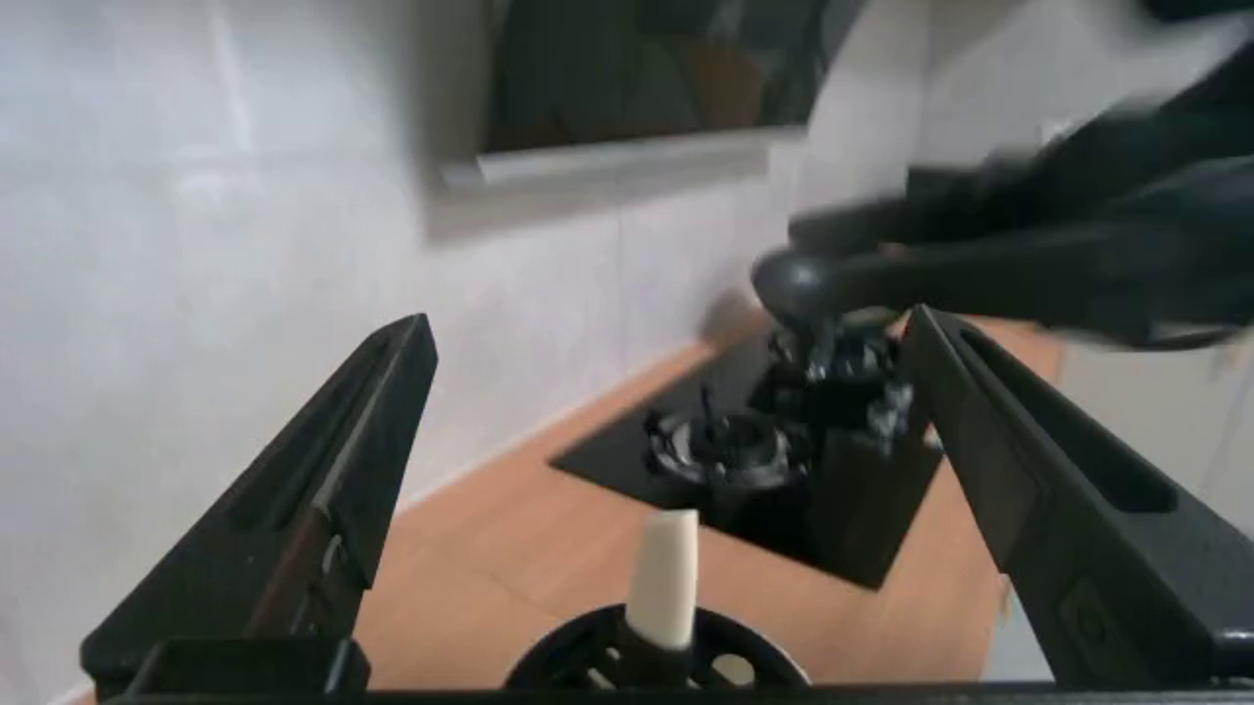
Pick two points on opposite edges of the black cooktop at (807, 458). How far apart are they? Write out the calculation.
Real span: about 41.5 cm
Opposite edges: (651, 398), (919, 502)
Span in the image = sqrt((919 - 651)^2 + (502 - 398)^2) = 287 px
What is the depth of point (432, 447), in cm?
79.9
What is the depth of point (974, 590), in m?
0.64
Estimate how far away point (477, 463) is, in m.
0.87
